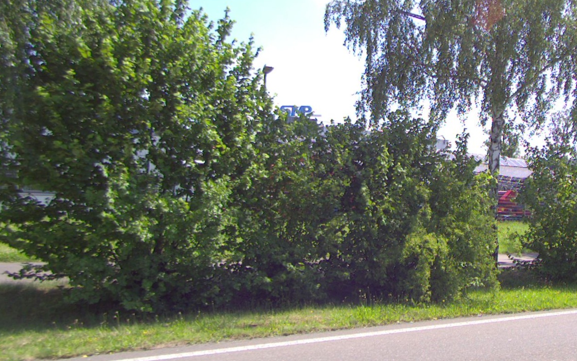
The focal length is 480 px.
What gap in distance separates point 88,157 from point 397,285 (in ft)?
17.1

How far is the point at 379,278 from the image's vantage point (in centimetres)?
804

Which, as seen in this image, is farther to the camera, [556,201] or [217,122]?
[556,201]

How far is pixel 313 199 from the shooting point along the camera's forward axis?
8.00m

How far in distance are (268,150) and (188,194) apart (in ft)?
6.40

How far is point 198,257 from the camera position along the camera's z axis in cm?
724

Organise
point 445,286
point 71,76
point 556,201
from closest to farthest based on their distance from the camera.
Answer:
1. point 71,76
2. point 445,286
3. point 556,201

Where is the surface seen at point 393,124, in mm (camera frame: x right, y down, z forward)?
(1995, -1021, 9032)

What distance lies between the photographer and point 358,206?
8.85 m

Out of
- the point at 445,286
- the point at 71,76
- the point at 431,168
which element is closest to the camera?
the point at 71,76

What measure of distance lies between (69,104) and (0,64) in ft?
4.08

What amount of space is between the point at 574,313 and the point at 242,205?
529 centimetres

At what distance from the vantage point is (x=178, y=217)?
266 inches

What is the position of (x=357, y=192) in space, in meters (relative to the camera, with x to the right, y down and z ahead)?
(1.19, 0.19, 8.33)

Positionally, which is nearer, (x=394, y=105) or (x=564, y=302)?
(x=564, y=302)

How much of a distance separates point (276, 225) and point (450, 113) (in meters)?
5.13

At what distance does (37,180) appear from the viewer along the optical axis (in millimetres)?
6605

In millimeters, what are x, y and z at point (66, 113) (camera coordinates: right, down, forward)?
(-2993, -866, 7139)

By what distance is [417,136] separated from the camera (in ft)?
31.1

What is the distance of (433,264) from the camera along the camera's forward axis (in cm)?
789

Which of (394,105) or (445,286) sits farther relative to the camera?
(394,105)

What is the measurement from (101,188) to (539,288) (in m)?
7.40

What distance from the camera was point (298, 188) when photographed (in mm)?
7563
